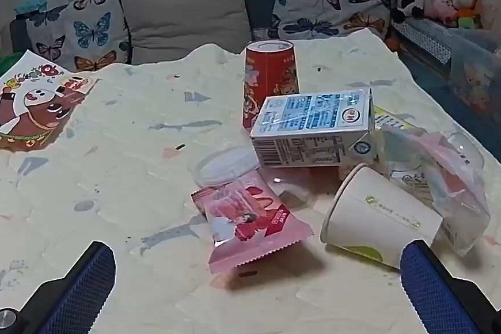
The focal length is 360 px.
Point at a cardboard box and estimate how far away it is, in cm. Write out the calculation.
Location: (327, 128)
Edge pixels: (250, 134), (373, 125)
Apparent size = √((373 - 250)² + (134 - 125)²) = 123 px
Actual size ≈ 10.8 cm
Distance = focal length · actual size / apparent size = 360 · 10.8 / 123 = 31.6 cm
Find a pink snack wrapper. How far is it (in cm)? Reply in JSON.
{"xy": [250, 224], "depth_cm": 25.9}
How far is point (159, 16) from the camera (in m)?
1.594
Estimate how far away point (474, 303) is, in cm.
7.0
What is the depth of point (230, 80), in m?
0.617
